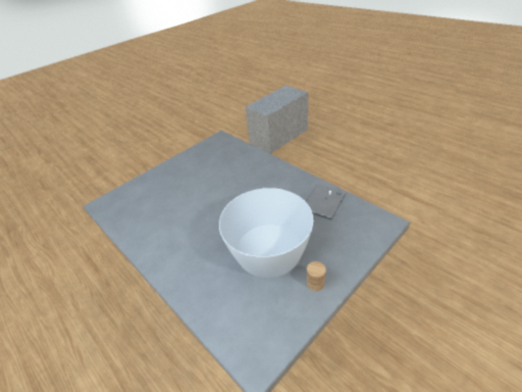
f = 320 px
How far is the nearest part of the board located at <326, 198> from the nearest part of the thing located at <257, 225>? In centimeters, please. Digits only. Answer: 7
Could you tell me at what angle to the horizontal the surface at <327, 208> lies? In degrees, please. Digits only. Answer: 0
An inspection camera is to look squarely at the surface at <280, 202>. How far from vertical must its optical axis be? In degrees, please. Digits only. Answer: 78
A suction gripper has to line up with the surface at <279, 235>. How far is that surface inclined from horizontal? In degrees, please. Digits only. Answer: 0
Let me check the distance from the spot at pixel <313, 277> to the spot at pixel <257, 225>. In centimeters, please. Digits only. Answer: 22
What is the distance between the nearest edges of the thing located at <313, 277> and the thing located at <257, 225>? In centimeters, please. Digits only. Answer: 3
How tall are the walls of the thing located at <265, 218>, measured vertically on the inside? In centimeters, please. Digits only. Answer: 10
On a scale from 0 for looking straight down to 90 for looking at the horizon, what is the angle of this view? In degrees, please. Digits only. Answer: 48
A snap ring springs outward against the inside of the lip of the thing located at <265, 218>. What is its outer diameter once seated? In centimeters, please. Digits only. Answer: 20
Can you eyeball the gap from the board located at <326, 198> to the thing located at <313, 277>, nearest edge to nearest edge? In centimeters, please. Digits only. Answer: 17
